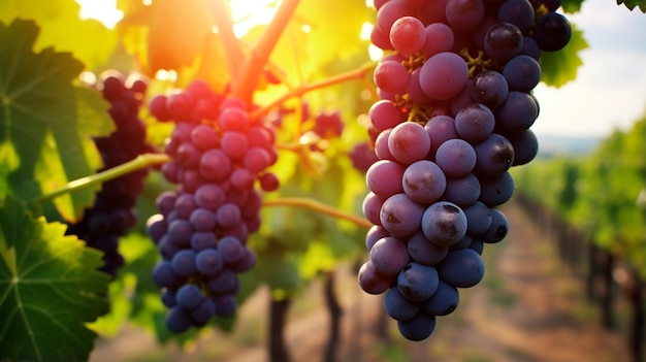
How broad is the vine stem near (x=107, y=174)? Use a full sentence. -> Edge to edge, the vine stem near (x=107, y=174) spans 0.6cm.
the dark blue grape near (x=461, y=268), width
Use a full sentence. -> The width across the dark blue grape near (x=461, y=268) works out to 1.5cm.
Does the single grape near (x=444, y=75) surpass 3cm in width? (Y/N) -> N
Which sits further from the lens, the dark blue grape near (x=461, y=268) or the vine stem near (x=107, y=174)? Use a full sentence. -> Given the vine stem near (x=107, y=174) and the dark blue grape near (x=461, y=268), the farther one from the lens is the vine stem.
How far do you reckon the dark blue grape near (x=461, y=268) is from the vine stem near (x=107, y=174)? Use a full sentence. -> The actual distance between the dark blue grape near (x=461, y=268) and the vine stem near (x=107, y=174) is close to 19.3cm.
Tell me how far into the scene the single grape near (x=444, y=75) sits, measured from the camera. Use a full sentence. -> The z-distance from the camera to the single grape near (x=444, y=75) is 30.2cm.
